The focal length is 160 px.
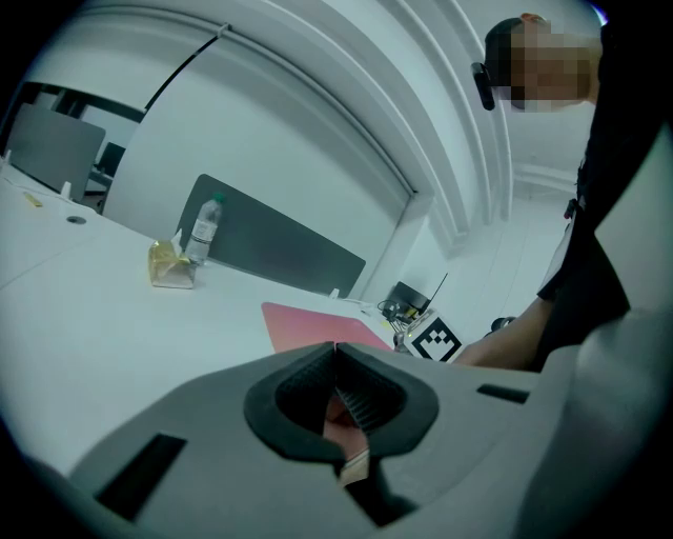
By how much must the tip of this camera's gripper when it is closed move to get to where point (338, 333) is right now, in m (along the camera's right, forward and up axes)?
(-0.005, 0.363, -0.151)

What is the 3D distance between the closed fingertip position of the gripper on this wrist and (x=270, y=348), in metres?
0.232

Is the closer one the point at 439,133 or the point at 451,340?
the point at 451,340

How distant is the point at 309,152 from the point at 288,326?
2.788 feet

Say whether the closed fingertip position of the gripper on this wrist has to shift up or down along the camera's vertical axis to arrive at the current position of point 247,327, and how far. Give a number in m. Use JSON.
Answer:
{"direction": "down", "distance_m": 0.070}

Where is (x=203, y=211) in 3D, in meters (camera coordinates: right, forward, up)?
(-0.355, 0.336, 0.151)

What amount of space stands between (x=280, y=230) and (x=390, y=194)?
988mm

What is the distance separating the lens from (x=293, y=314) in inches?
17.73

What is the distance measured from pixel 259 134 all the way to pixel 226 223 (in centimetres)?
51.1

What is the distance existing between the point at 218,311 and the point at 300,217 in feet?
2.192

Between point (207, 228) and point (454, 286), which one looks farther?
point (454, 286)

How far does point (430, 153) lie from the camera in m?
0.982

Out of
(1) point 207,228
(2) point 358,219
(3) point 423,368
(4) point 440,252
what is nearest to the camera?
(3) point 423,368

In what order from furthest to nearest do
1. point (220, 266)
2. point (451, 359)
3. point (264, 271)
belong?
point (264, 271)
point (220, 266)
point (451, 359)

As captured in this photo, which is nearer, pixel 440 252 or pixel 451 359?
pixel 451 359

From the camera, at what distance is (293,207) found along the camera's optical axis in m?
0.799

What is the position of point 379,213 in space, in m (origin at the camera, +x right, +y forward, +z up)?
(0.320, 1.152, 0.416)

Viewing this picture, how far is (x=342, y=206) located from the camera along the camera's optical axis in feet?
3.150

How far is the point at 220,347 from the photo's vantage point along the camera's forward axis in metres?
0.205

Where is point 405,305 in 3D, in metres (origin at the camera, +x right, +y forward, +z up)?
(0.603, 1.317, -0.337)

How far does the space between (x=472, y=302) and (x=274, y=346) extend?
7.043 feet

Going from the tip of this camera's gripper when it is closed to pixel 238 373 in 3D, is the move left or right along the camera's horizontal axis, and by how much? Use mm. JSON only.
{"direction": "left", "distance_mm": 55}

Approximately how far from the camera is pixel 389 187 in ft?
3.714

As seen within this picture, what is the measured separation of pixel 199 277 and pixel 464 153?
2087 mm

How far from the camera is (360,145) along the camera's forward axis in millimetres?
877

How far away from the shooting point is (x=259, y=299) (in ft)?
1.385

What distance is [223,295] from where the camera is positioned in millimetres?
339
